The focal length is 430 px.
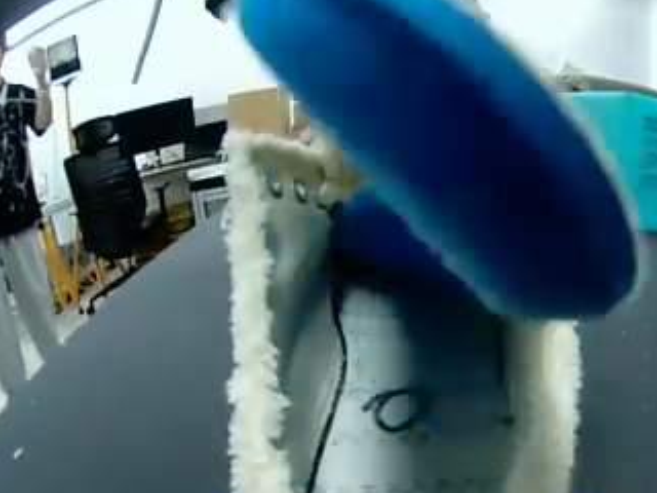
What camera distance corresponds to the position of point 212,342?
0.232 meters

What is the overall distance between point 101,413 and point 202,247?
0.264 meters

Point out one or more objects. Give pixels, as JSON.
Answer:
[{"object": "shoe", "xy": [407, 440]}]

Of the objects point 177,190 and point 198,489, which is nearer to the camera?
point 198,489

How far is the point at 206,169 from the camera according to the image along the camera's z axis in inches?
59.48

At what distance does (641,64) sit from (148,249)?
13.946ft

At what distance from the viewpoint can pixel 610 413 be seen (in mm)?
131

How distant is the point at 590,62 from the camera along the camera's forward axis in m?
3.013

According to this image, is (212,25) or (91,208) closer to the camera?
(91,208)

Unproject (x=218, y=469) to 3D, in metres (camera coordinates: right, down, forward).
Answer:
(-0.042, 0.076, 0.136)

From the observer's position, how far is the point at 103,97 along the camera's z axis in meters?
3.160

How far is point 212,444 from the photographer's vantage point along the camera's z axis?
14.9cm

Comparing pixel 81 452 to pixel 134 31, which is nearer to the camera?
pixel 81 452

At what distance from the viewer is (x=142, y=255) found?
267.1 centimetres

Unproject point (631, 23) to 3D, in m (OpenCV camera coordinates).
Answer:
(2.482, -2.216, 2.798)

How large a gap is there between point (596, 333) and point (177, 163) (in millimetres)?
3189

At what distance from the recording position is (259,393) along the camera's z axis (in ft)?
0.272

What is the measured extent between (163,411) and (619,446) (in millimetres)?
188
